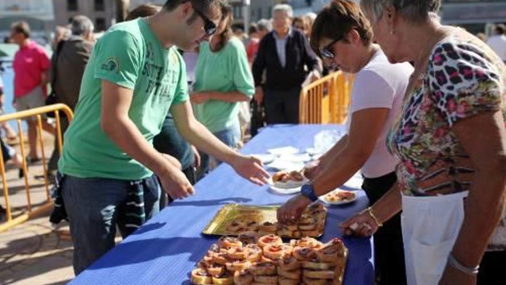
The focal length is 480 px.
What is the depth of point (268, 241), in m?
1.725
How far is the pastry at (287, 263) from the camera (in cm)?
149.0
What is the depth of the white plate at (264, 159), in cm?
319.7
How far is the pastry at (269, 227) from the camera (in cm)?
189.9
